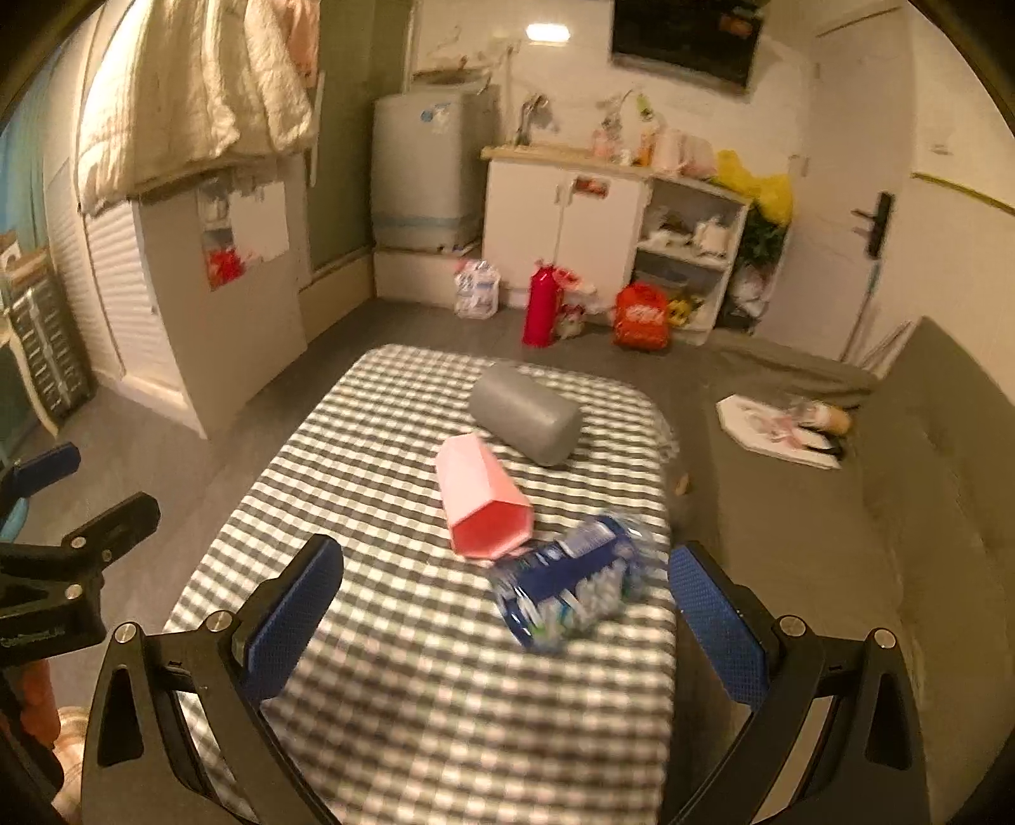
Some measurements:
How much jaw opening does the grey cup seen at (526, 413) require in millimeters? 68
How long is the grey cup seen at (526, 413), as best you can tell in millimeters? 117
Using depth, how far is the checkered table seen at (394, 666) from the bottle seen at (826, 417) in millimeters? 1092
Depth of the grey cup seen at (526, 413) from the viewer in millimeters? 364
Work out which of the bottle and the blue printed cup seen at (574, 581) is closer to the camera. blue printed cup
